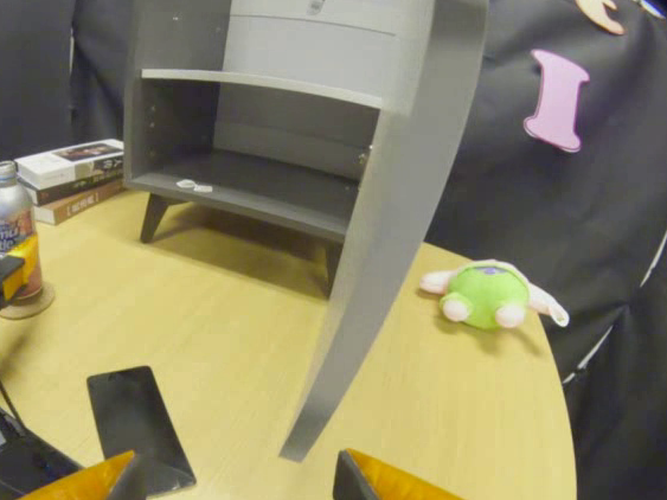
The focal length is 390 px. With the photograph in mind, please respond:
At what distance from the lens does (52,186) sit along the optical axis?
542mm

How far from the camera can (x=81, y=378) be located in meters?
0.304

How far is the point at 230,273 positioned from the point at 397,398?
0.313 m

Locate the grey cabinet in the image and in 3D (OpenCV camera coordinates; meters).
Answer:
(277, 116), at (-0.094, -0.305, 0.717)

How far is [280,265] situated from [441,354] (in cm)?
29.2

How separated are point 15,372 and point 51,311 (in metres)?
0.119

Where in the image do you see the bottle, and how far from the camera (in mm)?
(12, 218), 306 mm

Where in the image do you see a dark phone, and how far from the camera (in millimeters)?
(139, 427), 273 millimeters

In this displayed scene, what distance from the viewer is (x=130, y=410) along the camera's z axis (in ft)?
0.941

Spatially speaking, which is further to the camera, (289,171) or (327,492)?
(289,171)

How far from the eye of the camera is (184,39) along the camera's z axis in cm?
51.9

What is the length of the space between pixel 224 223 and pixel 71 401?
48.1cm

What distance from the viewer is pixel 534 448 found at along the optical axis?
1.235ft

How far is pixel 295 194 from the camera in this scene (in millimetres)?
570

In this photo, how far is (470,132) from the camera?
33.53 inches

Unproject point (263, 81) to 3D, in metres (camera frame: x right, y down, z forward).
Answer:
(-0.072, -0.249, 0.442)

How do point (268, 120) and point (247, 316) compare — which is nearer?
point (247, 316)

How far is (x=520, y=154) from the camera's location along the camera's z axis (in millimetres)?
843

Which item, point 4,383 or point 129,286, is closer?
point 4,383

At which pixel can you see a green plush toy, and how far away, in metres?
[489, 295], 0.534 metres

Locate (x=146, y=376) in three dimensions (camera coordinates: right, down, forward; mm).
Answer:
(-187, 144, 331)
